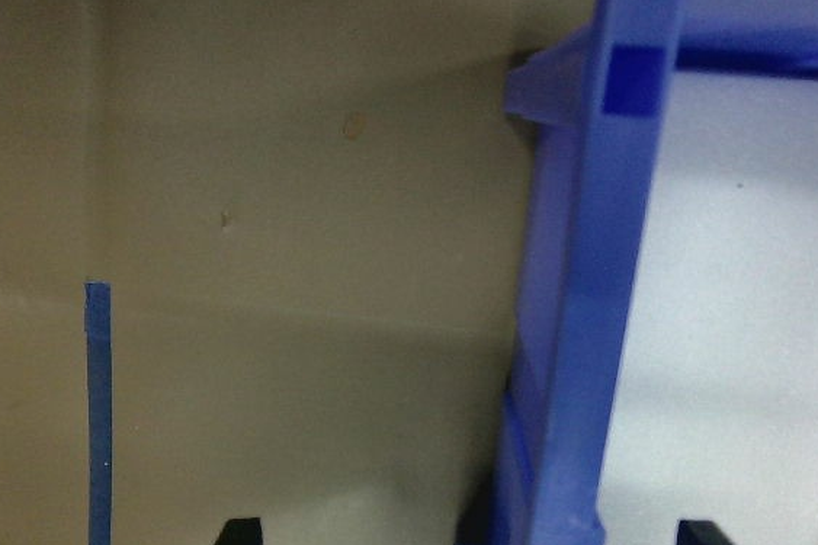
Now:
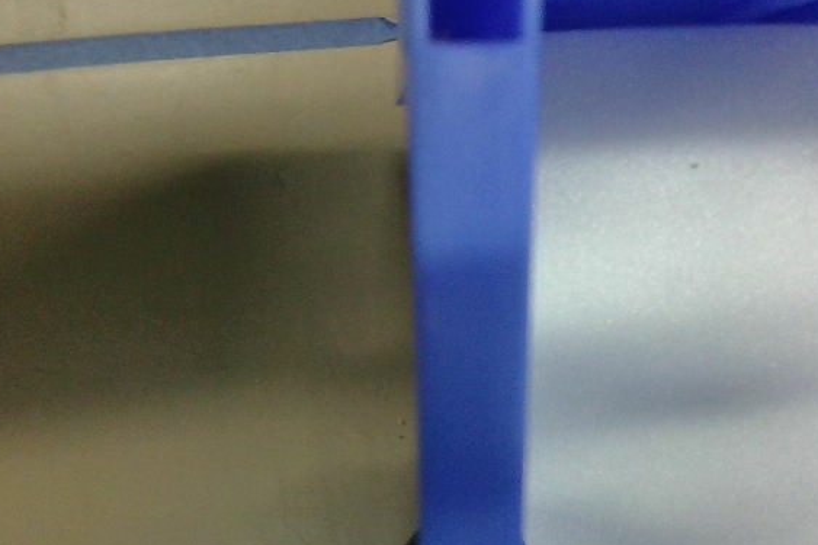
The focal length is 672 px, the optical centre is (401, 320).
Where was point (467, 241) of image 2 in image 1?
moved
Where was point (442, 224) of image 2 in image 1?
moved
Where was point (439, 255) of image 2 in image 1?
moved
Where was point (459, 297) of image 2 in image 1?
moved
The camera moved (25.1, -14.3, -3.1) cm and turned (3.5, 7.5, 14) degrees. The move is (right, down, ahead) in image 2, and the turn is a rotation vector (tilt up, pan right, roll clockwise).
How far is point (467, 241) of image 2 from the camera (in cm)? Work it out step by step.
In image 1: it moved, so can't triangulate
Depth ~ 8.7 cm
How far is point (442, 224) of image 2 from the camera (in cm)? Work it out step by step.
In image 1: it moved, so can't triangulate
Depth ~ 8.6 cm
